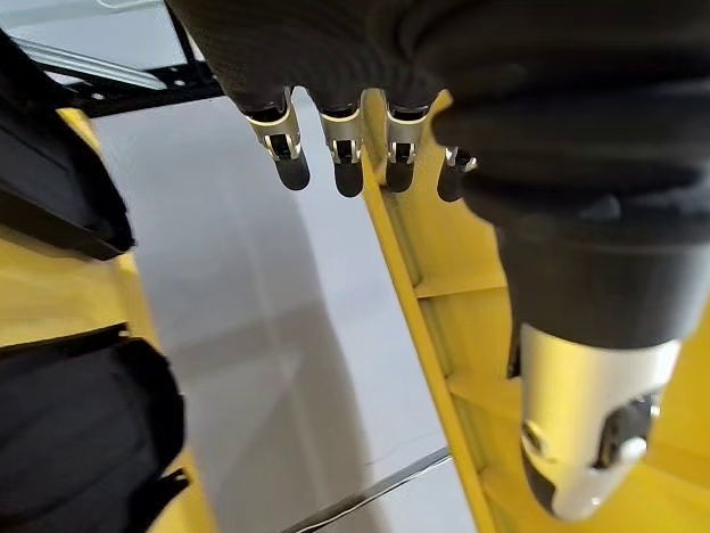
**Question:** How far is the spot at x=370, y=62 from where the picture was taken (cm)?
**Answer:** 8 cm.

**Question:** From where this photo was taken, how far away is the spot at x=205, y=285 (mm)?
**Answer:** 712 mm.

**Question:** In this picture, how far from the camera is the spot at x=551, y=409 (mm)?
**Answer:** 64 mm.

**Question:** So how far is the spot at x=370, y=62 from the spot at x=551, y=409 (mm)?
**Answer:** 77 mm.

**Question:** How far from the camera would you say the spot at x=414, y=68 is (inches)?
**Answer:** 3 in.

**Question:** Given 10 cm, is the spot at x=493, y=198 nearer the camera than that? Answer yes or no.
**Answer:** Yes.

